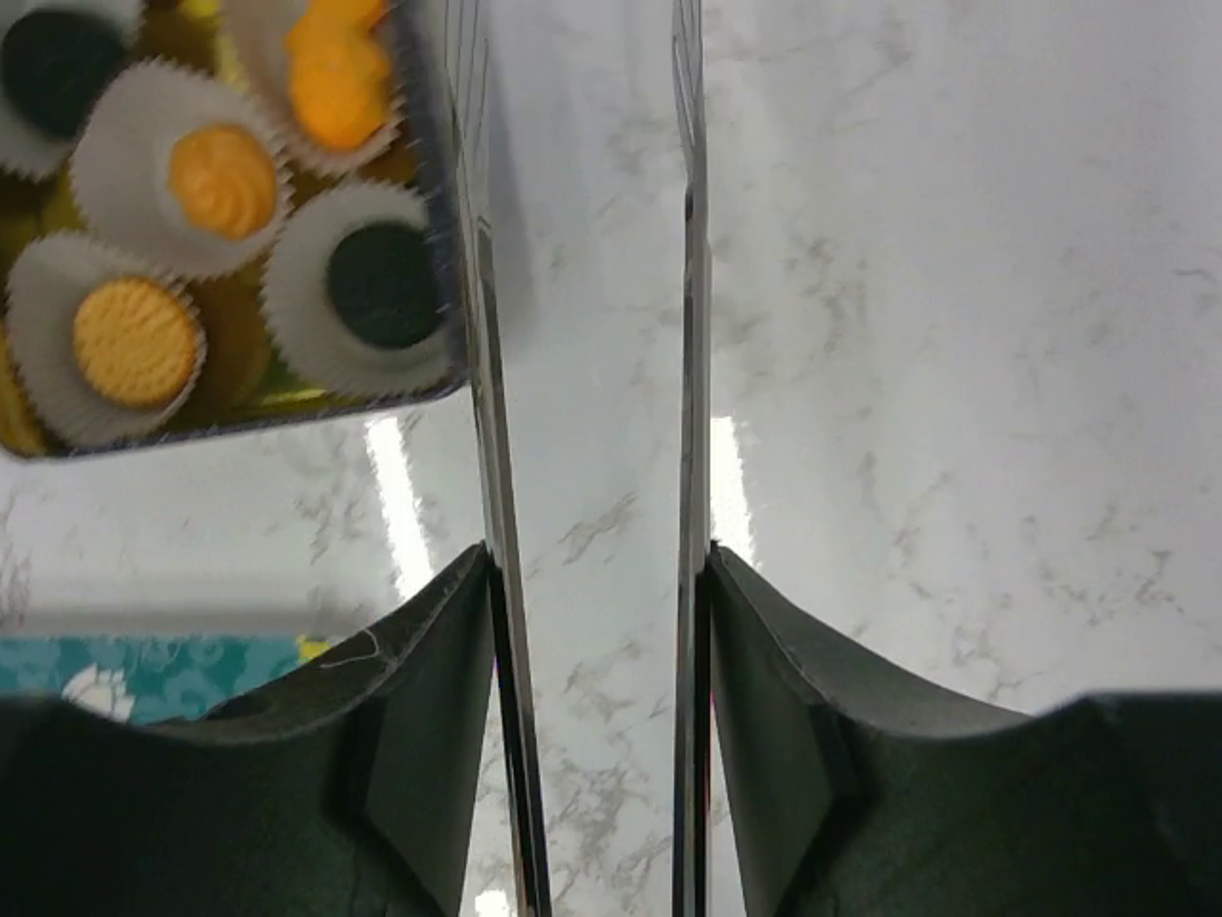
- Splitting the photo down the middle, which half would be wrong to throw away if the paper cup at (155, 104) is needed, left or right?
- Left
- Would the orange flower cookie at (222, 172) sit on the right once the photo is rotated through 180 degrees?
- Yes
